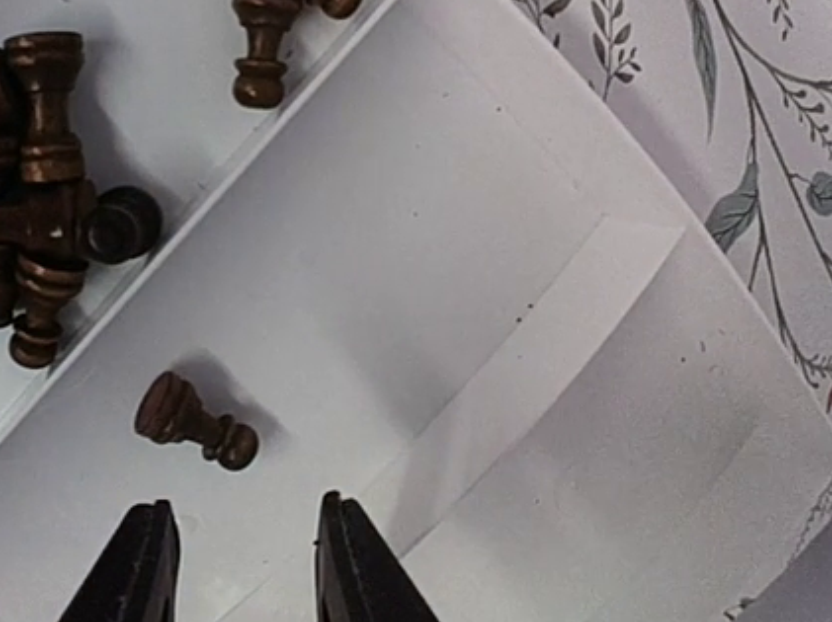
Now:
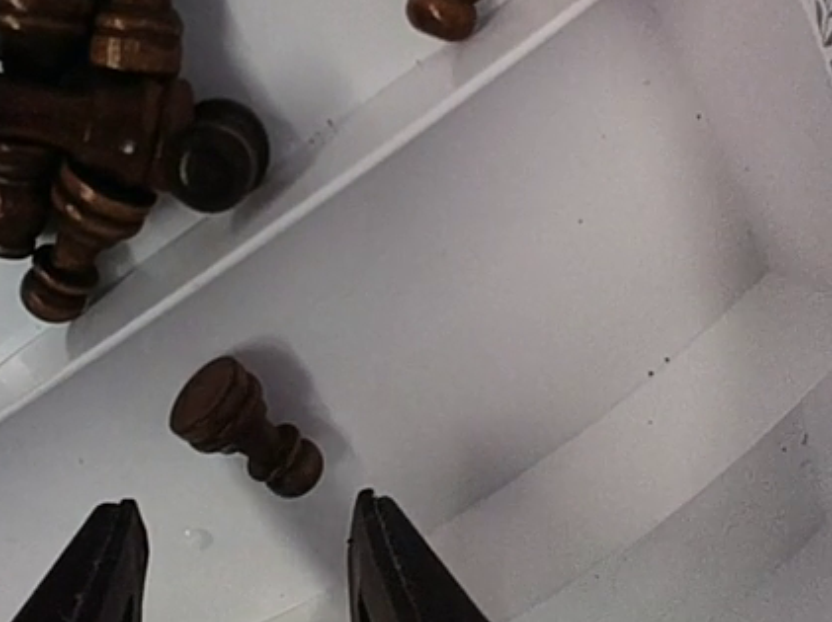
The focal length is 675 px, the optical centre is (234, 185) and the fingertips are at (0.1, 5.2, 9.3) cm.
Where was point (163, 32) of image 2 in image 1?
[67, 150]
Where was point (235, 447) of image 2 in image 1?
[182, 436]
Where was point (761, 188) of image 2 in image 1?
[565, 151]
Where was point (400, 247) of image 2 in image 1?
[274, 263]
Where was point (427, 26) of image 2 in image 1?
[249, 103]
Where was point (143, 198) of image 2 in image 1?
[78, 265]
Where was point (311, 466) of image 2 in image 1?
[247, 442]
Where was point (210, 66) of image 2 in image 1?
[107, 165]
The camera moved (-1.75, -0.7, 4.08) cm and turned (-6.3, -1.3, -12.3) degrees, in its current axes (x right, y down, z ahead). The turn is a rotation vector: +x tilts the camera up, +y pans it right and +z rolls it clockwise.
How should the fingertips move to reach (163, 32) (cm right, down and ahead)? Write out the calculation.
Same point in image 1: (67, 150)
Lens distortion: small
Corrected for the turn = (67, 150) rotated by (6.3, 1.3, 12.3) degrees = (100, 42)
Shift in x = 100 - 163 = -63 px
Pixels from centre = 100 - 234 = -134 px
Depth = (focal length * move right - pixels from centre * move ahead) / shift = (675 * (-1.75) - (-134) * 4.08) / (-63) = (-1181.25 - (-546.72)) / (-63) = -634.53 / (-63) = 10.1 cm
Right of the camera = (x - centre x) * depth / focal length = (163 - 234) * 10.1 / 675 = -1.1 cm
Down from the camera = (y - centre y) * depth / focal length = (32 - 185) * 10.1 / 675 = -2.3 cm
Offset = (right, down, depth) - fingertips = (-1.1, -2.3, 10.1) - (0.1, 5.2, 9.3) = (-1.2, -7.5, 0.8) cm
Between the fingers? no
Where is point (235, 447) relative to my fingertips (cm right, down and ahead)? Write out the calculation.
Same point in image 1: (182, 436)
Lens distortion: small
Corrected for the turn = (182, 436) rotated by (6.3, 1.3, 12.3) degrees = (156, 340)
Shift in y = 340 - 447 = -107 px
Pixels from centre = 340 - 185 = 155 px
Depth = (focal length * move down - pixels from centre * move ahead) / shift = (675 * (-0.7) - 155 * 4.08) / (-107) = (-472.5 - 632.4) / (-107) = -1104.9 / (-107) = 10.3 cm
Right of the camera ≈ 0.0 cm
Down from the camera ≈ 4.2 cm
Offset = (right, down, depth) - fingertips = (0.0, 4.2, 10.3) - (0.1, 5.2, 9.3) = (-0.1, -1.0, 1.0) cm
Between the fingers? maybe
